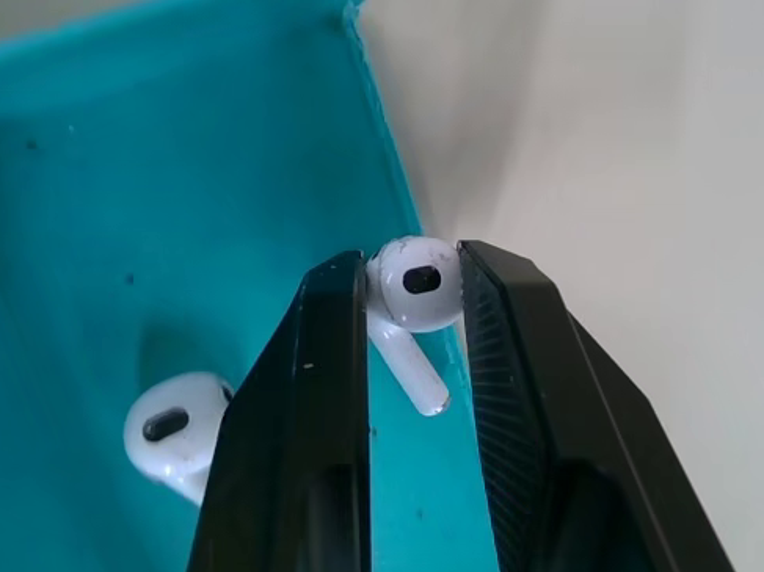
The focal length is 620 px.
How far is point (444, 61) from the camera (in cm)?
12.8
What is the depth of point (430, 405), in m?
0.11
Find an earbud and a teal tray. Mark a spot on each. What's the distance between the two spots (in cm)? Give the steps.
Earbud: pixel (173, 423), depth ~ 11.2 cm
Teal tray: pixel (152, 221), depth ~ 12.6 cm
Difference in the image plane ~ 3.8 cm
Depth difference = 12.6 - 11.2 = 1.4 cm
Total distance = sqrt(difference in the image plane**2 + depth difference**2) = sqrt(3.8**2 + 1.4**2) = 4.0 cm
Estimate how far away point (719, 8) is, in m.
0.14
